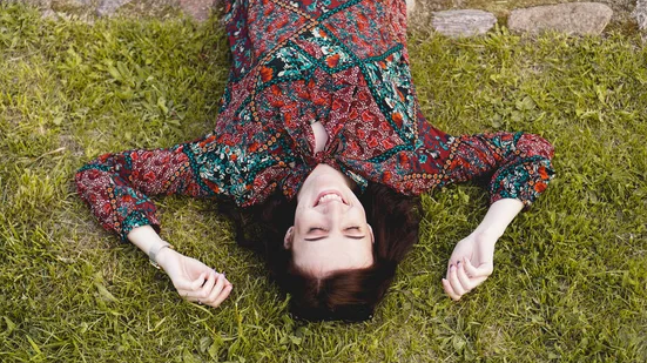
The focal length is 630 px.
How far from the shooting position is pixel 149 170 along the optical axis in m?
3.63

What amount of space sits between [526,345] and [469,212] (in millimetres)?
860

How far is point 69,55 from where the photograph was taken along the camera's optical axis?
14.5ft

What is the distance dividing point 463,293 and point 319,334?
31.7 inches

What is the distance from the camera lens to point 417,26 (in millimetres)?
4773

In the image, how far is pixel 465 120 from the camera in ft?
14.1

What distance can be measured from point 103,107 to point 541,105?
2968 mm

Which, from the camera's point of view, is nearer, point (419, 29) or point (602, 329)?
point (602, 329)

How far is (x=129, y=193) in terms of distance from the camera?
3.53 m

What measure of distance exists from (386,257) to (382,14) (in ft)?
5.35

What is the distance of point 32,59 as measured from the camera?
4.41 metres

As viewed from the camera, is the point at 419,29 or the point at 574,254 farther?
the point at 419,29

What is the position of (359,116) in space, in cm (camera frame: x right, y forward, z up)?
(21, 371, 38)

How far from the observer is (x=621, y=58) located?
450cm

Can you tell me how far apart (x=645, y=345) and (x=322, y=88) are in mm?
2269

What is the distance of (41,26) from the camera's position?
457 cm

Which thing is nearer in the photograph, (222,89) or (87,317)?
(87,317)

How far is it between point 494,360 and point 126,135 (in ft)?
8.67

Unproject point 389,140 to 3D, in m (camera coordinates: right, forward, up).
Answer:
(0.38, 3.68, 0.24)

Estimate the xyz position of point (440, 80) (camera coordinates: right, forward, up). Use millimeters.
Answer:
(830, 4463, 714)

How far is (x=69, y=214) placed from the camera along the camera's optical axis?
12.3 ft
